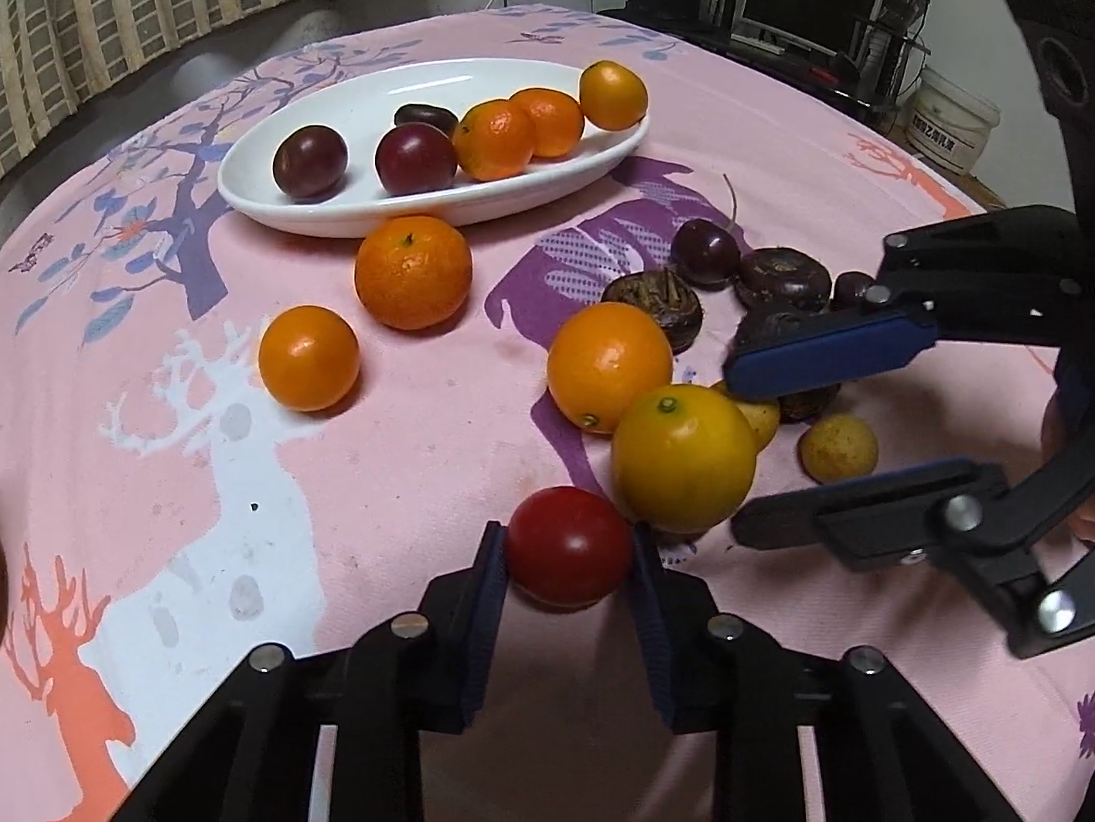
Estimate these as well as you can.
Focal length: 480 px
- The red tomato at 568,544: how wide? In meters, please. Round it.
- 0.03m.
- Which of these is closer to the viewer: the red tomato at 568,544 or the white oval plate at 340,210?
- The red tomato.
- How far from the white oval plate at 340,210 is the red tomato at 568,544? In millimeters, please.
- 146mm.
